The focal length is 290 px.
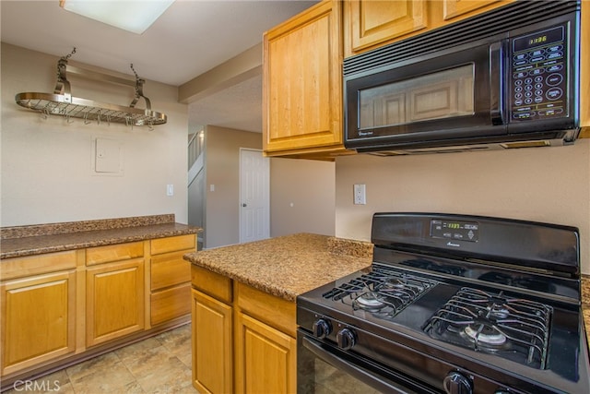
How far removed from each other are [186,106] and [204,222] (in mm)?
2305

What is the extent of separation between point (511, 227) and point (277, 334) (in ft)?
3.22

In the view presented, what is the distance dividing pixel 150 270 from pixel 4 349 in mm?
910

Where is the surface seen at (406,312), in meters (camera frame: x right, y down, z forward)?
(0.35, 0.36, 0.93)

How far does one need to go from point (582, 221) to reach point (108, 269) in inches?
106

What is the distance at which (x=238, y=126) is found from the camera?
5195 millimetres

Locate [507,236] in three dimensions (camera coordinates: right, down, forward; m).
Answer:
(0.79, 0.15, 1.09)

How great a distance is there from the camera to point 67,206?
8.15 ft

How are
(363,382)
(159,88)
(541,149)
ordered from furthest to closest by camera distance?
(159,88)
(541,149)
(363,382)

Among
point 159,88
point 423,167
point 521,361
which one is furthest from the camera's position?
point 159,88

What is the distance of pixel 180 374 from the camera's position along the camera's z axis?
1985mm

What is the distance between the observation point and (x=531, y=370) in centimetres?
64

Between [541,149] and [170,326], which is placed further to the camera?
[170,326]

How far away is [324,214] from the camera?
6359 millimetres

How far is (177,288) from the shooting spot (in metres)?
2.58

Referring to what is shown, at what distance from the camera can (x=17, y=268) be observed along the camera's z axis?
1.82 m

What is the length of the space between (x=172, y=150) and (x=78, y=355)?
1954mm

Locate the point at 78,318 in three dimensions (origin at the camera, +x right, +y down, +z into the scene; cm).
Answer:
(-151, 85, 206)

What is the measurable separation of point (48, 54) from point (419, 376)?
329cm

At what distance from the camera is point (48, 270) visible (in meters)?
1.92

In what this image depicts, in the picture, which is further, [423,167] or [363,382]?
[423,167]

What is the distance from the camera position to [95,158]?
2.63 metres

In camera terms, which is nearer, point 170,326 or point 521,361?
point 521,361
